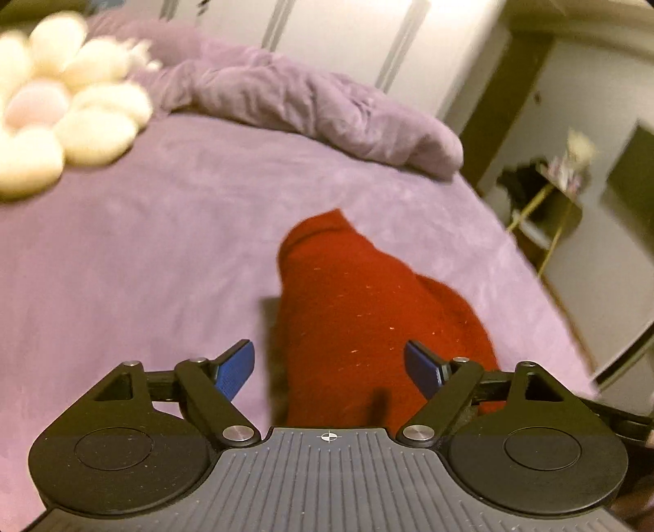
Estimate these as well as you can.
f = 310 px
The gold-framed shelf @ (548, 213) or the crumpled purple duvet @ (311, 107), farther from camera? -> the gold-framed shelf
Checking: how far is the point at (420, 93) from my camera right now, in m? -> 1.741 m
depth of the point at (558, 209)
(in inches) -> 67.4 in
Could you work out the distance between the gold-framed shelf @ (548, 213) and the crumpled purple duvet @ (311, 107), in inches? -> 79.0 in
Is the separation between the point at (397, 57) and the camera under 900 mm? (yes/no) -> no
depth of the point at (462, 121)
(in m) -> 3.249 m
